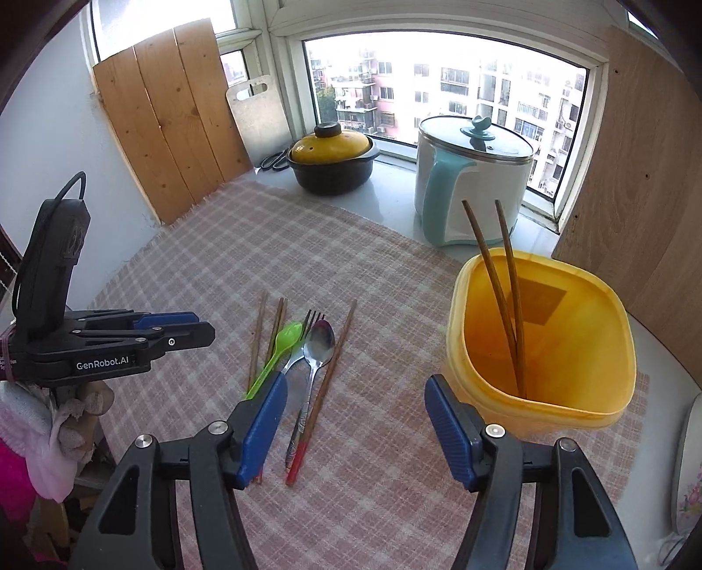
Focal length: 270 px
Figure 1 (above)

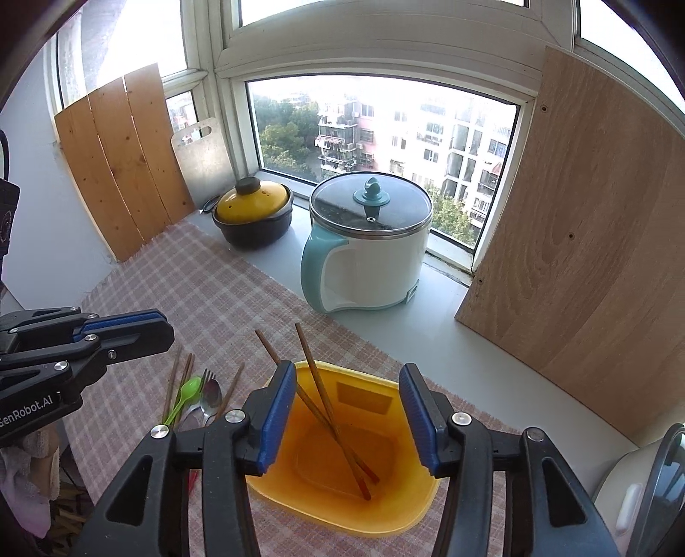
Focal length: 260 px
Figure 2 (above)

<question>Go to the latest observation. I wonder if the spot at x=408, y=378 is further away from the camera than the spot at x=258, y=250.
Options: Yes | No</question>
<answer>No</answer>
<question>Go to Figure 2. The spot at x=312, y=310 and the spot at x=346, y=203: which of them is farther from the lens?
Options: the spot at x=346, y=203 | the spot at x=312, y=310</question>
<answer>the spot at x=312, y=310</answer>
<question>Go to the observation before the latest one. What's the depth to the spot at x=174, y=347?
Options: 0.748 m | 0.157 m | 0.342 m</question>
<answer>0.157 m</answer>
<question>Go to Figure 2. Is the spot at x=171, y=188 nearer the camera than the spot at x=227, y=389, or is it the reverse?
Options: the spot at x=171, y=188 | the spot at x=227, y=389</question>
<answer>the spot at x=227, y=389</answer>
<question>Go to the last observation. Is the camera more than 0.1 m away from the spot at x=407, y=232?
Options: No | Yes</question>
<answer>Yes</answer>
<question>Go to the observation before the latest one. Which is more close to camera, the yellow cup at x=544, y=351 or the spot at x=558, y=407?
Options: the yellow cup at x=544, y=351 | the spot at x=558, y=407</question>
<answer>the spot at x=558, y=407</answer>
